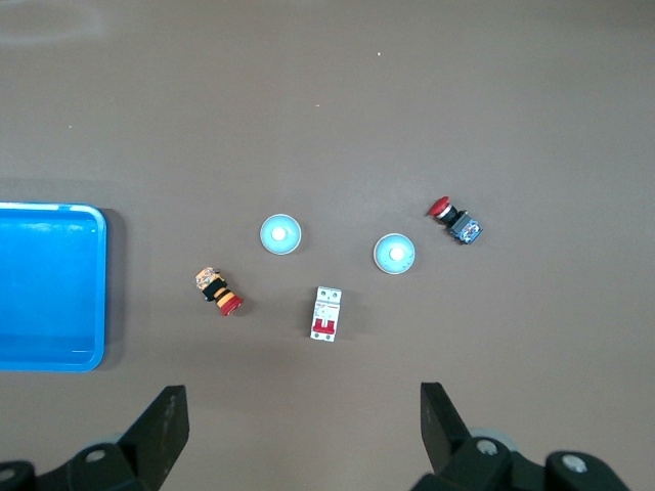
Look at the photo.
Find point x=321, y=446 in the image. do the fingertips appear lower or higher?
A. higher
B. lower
A.
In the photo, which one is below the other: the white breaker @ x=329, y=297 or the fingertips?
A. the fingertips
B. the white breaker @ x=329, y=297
A.
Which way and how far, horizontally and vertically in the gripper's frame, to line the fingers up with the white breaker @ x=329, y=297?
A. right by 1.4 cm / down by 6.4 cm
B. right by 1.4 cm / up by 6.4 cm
A.
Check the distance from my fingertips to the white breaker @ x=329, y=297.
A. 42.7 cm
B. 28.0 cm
A.
